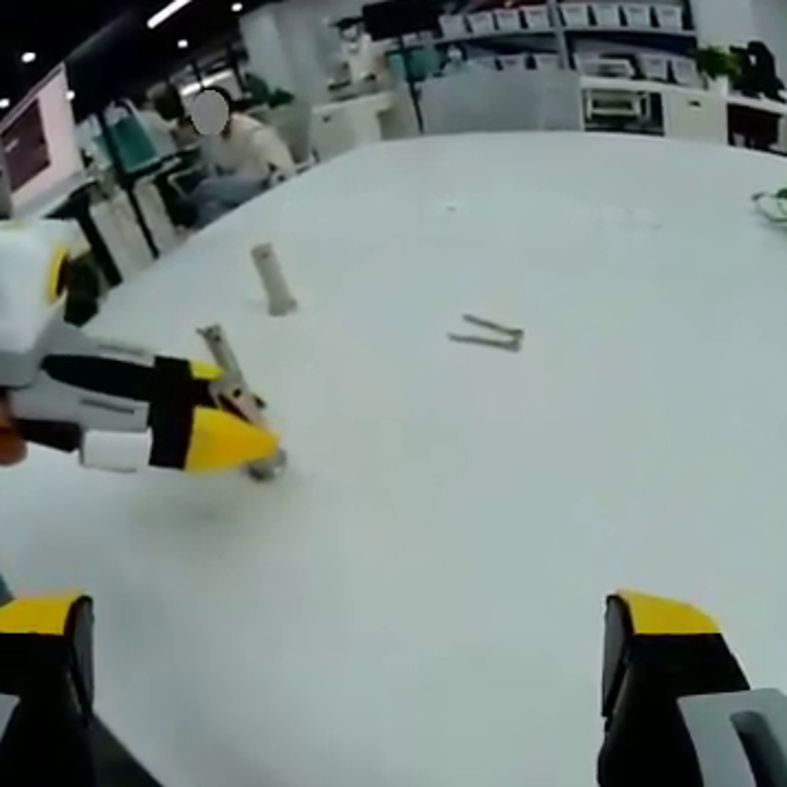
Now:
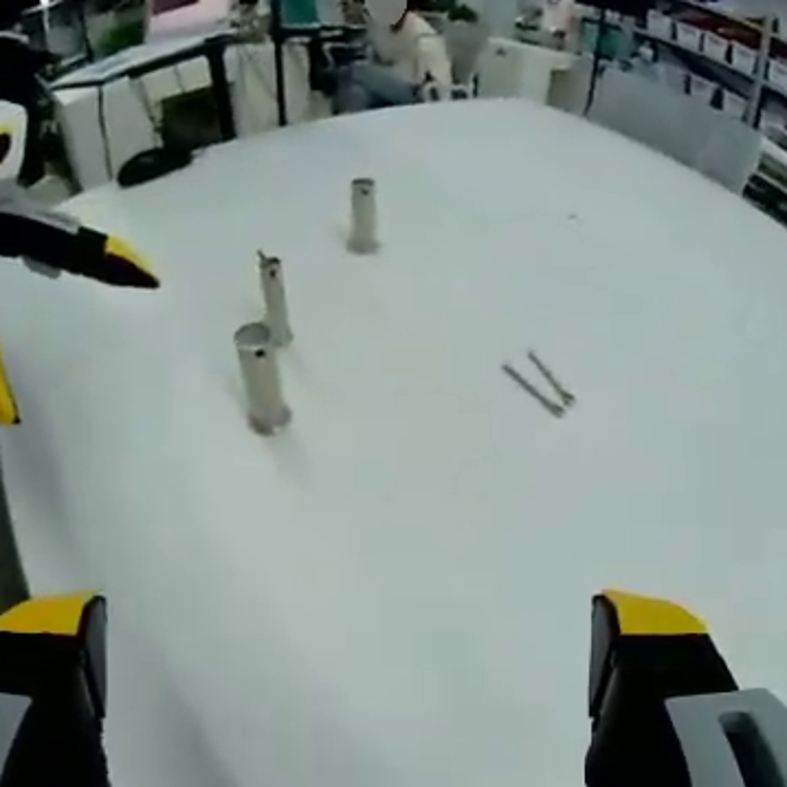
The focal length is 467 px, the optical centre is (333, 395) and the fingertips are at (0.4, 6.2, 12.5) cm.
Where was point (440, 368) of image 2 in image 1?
[396, 361]
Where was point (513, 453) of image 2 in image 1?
[492, 393]
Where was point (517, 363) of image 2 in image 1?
[460, 329]
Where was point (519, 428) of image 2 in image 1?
[485, 375]
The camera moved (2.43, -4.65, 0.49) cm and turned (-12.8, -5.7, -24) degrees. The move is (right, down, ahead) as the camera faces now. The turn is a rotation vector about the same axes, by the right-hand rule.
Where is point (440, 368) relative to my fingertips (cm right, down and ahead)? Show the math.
Same point in image 1: (396, 361)
Lens distortion: small
With the camera's turn undone = (396, 361) rotated by (12.8, 5.7, 24) degrees = (477, 295)
Parallax in y = 295 - 368 = -73 px
Pixels from centre = 295 - 395 = -100 px
Depth = (focal length · move down - pixels from centre · move ahead) / parallax = (467 · (-4.65) - (-100) · 0.49) / (-73) = (-2171.55 - (-49)) / (-73) = -2122.55 / (-73) = 29.1 cm
Right of the camera ≈ 6.8 cm
Down from the camera ≈ -1.8 cm
From the fingertips = (right, down, depth) - fingertips = (6.8, -1.8, 29.1) - (0.4, 6.2, 12.5) = (6.4, -8.0, 16.6) cm
Between the fingers? no
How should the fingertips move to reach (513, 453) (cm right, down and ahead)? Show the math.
Same point in image 1: (492, 393)
Lens distortion: small
With the camera's turn undone = (492, 393) rotated by (12.8, 5.7, 24) degrees = (555, 367)
Parallax in y = 367 - 453 = -86 px
Pixels from centre = 367 - 395 = -28 px
Depth = (focal length · move down - pixels from centre · move ahead) / parallax = (467 · (-4.65) - (-28) · 0.49) / (-86) = (-2171.55 - (-13.72)) / (-86) = -2157.83 / (-86) = 25.1 cm
Right of the camera ≈ 10.2 cm
Down from the camera ≈ 3.3 cm
From the fingertips = (right, down, depth) - fingertips = (10.2, 3.3, 25.1) - (0.4, 6.2, 12.5) = (9.8, -2.9, 12.6) cm
Between the fingers? no
